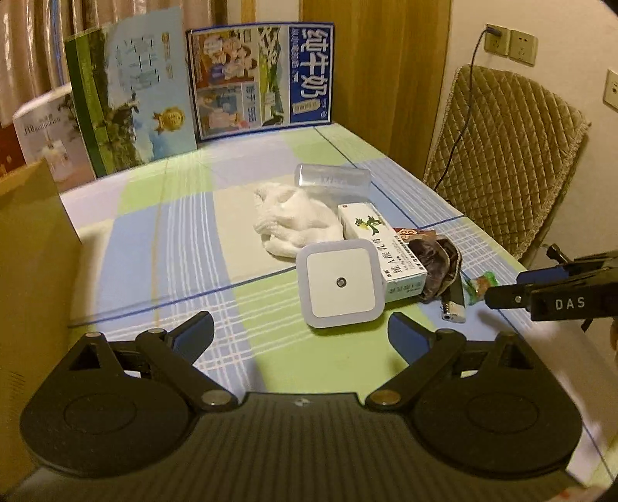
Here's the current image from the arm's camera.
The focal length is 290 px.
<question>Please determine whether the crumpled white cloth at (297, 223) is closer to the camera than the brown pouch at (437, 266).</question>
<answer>no</answer>
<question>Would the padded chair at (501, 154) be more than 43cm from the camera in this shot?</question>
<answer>yes</answer>
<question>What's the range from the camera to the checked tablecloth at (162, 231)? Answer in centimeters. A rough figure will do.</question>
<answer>about 32cm</answer>
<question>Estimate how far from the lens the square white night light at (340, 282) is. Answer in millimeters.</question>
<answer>about 214mm</answer>
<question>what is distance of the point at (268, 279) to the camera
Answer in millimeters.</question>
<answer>about 265mm</answer>
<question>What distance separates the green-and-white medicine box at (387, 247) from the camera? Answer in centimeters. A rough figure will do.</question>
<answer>about 24cm</answer>
